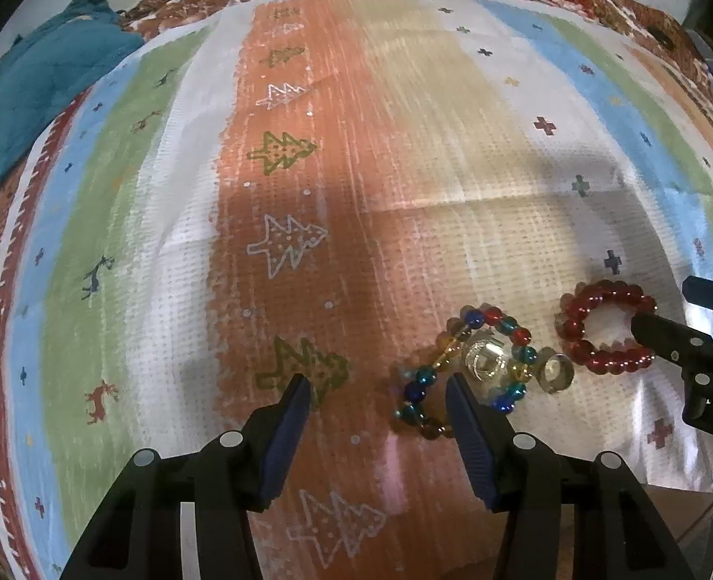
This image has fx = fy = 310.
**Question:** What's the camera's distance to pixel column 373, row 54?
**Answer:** About 0.217 m

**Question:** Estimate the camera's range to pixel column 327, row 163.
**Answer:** About 0.173 m

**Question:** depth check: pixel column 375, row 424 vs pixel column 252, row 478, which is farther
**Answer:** Pixel column 375, row 424

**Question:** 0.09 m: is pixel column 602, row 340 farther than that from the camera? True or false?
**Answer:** True

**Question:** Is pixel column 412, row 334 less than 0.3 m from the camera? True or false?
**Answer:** True

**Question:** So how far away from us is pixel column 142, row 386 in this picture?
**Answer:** About 0.133 m

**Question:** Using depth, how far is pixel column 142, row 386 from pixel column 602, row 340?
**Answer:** About 0.251 m

